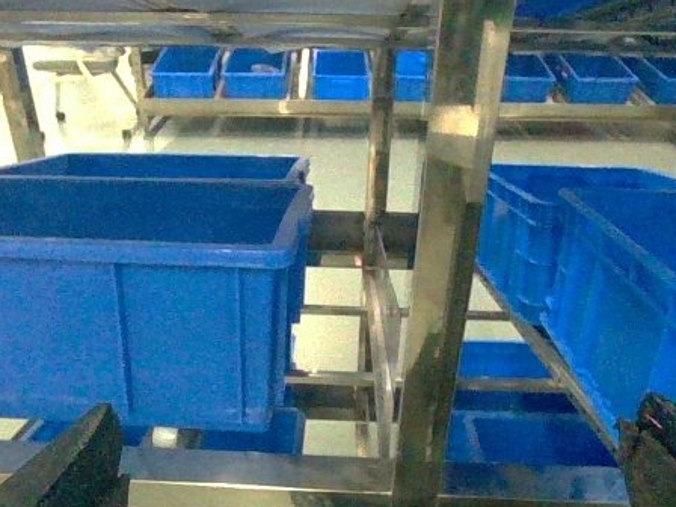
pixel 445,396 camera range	427 mm
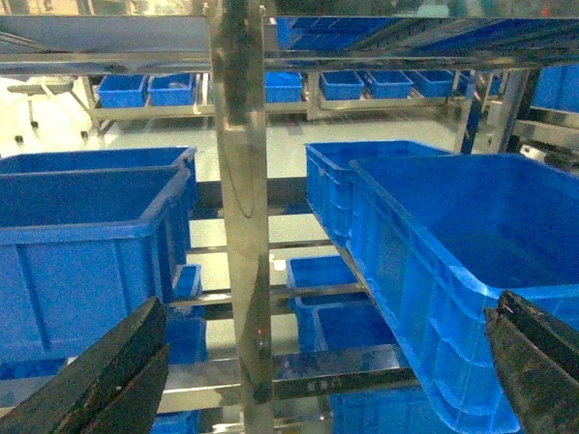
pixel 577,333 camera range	81 mm
